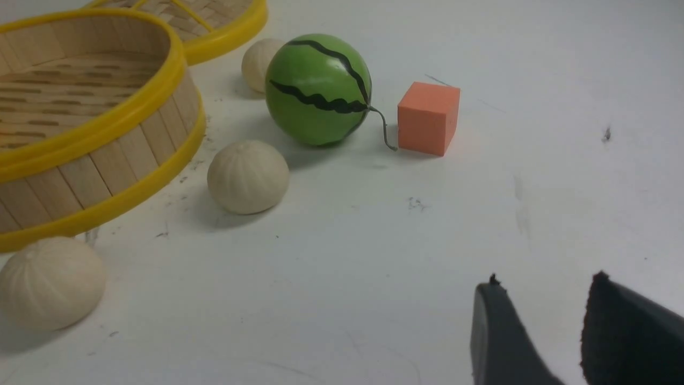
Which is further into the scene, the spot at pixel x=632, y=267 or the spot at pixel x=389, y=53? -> the spot at pixel x=389, y=53
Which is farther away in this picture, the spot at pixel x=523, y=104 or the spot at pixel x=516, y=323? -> the spot at pixel x=523, y=104
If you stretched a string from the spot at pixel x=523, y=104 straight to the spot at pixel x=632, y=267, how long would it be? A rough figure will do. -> 17 cm
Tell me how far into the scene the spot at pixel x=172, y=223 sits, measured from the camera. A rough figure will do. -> 32 cm
